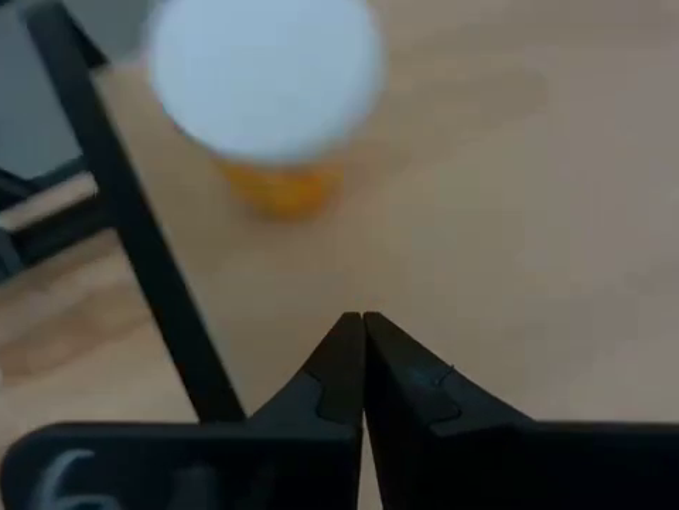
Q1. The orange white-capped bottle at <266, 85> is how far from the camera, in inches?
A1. Roughly 3.3 in from the viewpoint.

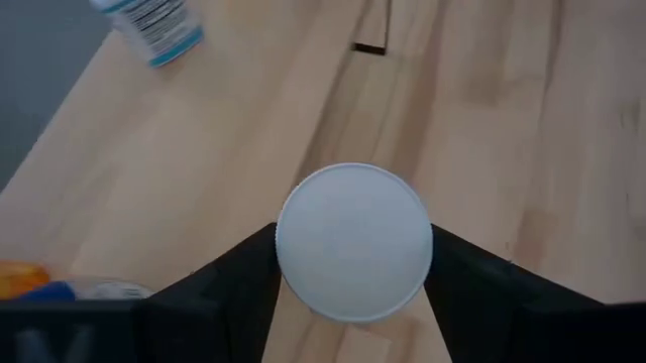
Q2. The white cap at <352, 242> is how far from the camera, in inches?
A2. Roughly 3.6 in from the viewpoint.

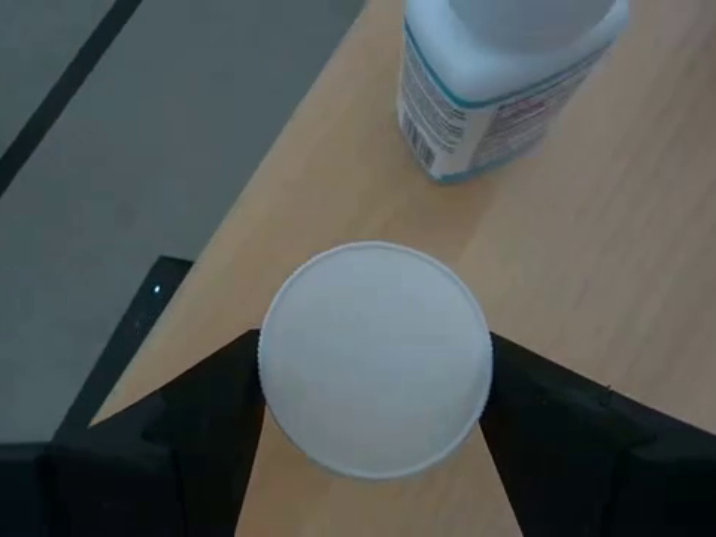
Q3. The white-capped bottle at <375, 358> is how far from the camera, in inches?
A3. Roughly 3.5 in from the viewpoint.

